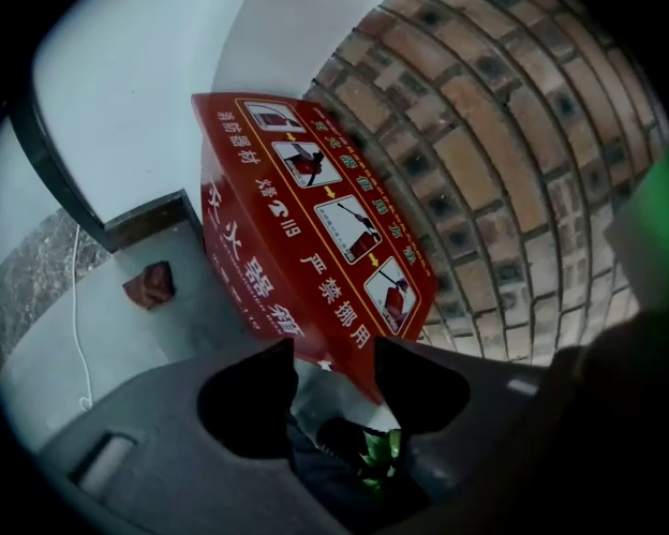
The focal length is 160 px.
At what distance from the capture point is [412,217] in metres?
0.246

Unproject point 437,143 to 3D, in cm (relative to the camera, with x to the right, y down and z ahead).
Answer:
(14.3, -17.2, 16.4)

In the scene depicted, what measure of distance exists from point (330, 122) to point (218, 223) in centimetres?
22.8

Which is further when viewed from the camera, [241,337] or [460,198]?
[241,337]

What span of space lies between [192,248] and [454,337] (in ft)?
2.950

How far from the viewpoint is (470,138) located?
135 millimetres

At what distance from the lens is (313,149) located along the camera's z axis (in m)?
0.158

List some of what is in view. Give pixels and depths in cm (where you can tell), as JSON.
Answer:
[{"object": "box", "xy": [306, 238], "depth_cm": 12.4}, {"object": "grey floor", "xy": [133, 345]}, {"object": "white wall", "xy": [155, 88]}]

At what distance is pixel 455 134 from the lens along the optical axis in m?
0.144

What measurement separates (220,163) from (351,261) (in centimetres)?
13.8

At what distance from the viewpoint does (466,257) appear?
22.0 centimetres

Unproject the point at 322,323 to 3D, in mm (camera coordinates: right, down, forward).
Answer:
(-9, 40, 113)

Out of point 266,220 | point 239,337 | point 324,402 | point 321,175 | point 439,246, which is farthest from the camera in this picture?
point 324,402

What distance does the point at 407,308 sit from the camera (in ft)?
0.545

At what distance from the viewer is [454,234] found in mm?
217

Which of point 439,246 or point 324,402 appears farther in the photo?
point 324,402

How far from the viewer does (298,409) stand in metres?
0.578

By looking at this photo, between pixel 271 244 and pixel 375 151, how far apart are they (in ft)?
0.766
